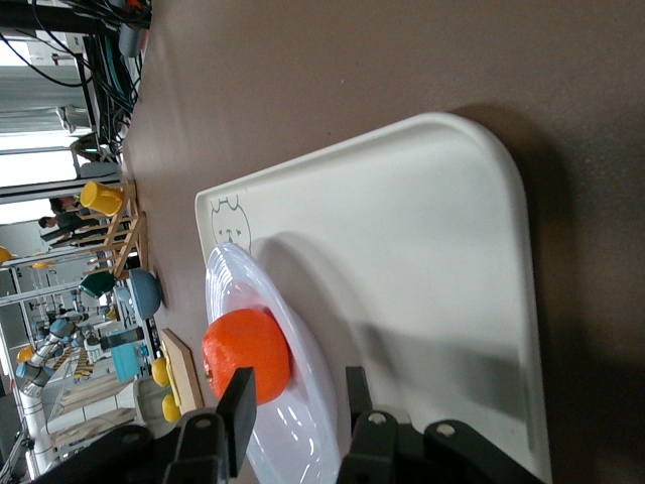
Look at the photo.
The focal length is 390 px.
Prompt: How far is it from the spot near x=246, y=353 over to the point at x=493, y=217? No need to be exact. Reply in plain English.
Response: Around 182 millimeters.

Prompt: Would you say the plate near x=232, y=287 sits under 600 millimeters away from the camera?
Response: yes

Prompt: Depth comparison between the spot near x=246, y=353 and the point at x=486, y=344: which is farther? Reply in plain English.
Response: The farther one is the spot near x=246, y=353.

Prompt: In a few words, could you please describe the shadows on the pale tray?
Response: Soft but clearly visible.

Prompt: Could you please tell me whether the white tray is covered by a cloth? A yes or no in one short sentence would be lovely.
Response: No, the white tray is not covered by a cloth.

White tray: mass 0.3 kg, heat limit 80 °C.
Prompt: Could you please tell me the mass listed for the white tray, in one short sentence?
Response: The white tray's listed mass is 0.3 kg.

Prompt: How far from the camera would you say the point at x=271, y=378 is? No need to be exact. Reply in plain English.
Response: Estimated at 252 millimeters.

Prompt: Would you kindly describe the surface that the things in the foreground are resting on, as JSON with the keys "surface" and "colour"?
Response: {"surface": "smooth tabletop", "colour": "brown"}

